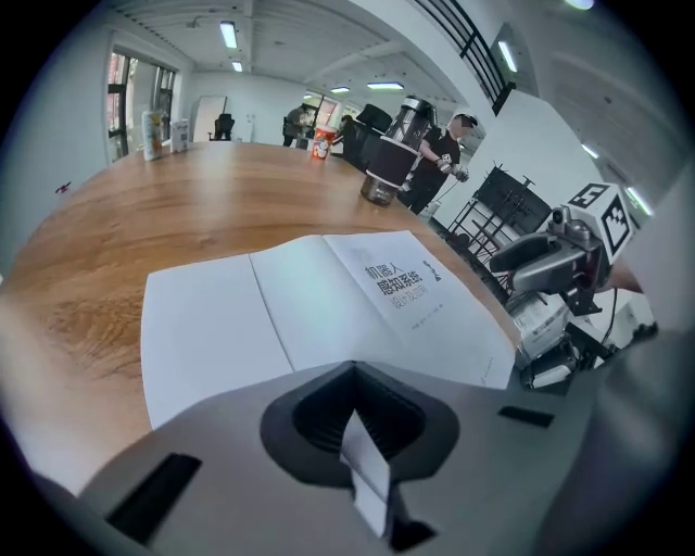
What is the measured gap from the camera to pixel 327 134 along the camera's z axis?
19.24 inches

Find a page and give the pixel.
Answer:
(370,478)

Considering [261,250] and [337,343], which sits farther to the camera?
[261,250]

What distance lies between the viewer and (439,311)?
0.174 metres

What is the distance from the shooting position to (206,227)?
0.147 m

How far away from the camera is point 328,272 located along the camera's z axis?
0.504 feet

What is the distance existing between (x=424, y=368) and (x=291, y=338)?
108 mm

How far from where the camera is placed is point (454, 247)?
9.012 feet

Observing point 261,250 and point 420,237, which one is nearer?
point 261,250

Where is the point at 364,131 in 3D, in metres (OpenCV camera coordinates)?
(0.098, -1.186, 1.038)

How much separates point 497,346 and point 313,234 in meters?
0.292

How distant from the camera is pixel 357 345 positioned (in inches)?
4.62

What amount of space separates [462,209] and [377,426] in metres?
3.730

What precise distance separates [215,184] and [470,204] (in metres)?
3.577

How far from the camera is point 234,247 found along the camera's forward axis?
14.5 centimetres

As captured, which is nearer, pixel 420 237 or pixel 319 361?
pixel 319 361

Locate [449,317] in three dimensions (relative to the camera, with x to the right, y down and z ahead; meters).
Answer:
(0.113, 0.043, 0.174)

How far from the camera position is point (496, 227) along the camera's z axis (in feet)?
7.255
